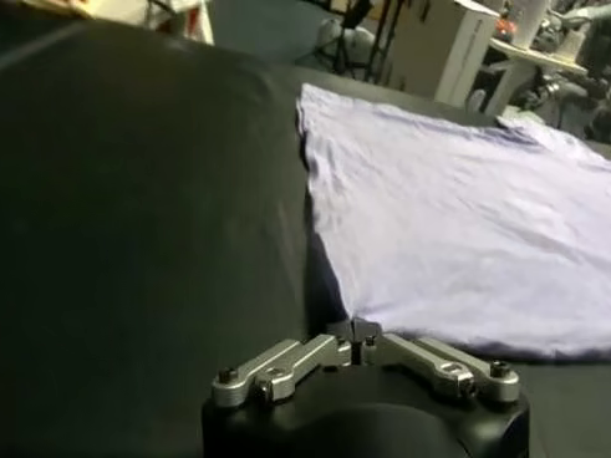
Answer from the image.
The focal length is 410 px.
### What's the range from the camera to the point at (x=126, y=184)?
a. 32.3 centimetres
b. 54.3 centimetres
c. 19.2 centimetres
a.

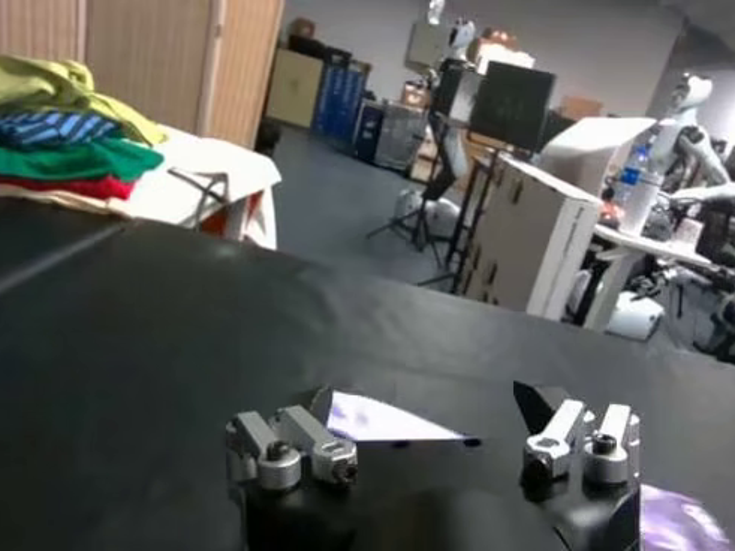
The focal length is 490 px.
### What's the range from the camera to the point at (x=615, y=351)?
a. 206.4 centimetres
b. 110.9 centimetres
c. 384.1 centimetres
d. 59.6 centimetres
d.

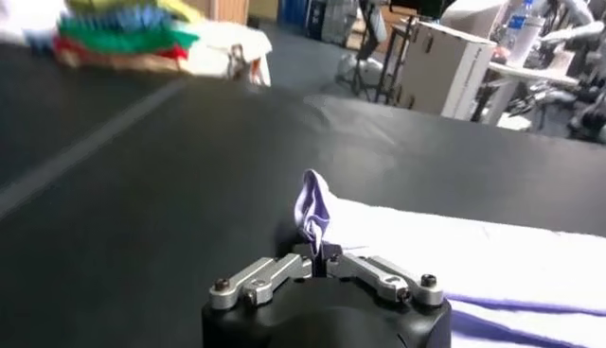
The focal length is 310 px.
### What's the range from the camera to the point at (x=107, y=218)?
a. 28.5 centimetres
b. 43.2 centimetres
a.

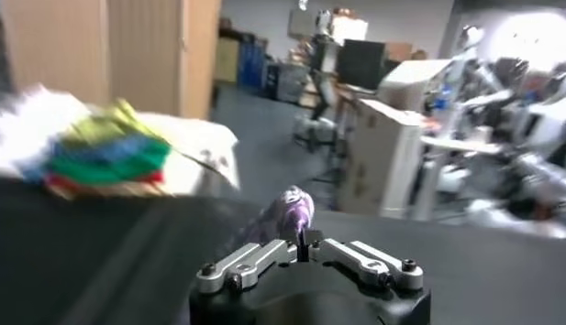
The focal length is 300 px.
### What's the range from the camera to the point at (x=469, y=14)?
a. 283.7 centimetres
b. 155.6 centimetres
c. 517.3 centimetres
c.

